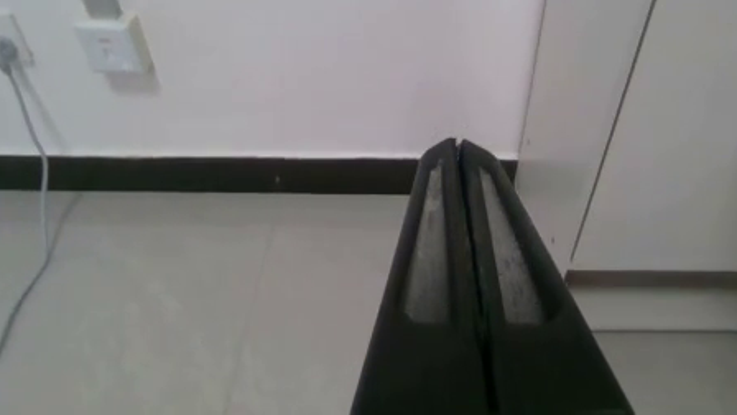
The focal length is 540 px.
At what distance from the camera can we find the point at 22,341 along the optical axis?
2.623 ft

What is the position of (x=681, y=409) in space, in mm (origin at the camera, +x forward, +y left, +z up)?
(687, -421, -271)

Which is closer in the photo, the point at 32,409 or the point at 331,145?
the point at 32,409

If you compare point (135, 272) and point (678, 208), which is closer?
point (678, 208)

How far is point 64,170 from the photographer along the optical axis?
0.944 meters

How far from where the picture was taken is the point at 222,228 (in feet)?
2.993

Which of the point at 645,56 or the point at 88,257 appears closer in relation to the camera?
the point at 645,56

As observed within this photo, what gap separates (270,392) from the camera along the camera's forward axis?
0.729 m

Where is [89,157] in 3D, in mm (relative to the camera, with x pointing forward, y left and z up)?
(926, 467, 86)

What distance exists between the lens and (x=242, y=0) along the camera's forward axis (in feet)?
2.433

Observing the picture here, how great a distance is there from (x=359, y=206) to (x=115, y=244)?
1.311ft

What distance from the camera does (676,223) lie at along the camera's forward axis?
0.592 meters

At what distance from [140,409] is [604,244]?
0.625 m

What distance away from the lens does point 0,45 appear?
2.613 ft

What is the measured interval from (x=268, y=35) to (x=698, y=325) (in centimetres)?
76.0

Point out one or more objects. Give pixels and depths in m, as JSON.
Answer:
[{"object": "grey floor", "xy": [219, 323], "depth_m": 0.801}]

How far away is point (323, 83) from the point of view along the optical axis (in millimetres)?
821

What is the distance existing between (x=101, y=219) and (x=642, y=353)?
2.908 ft
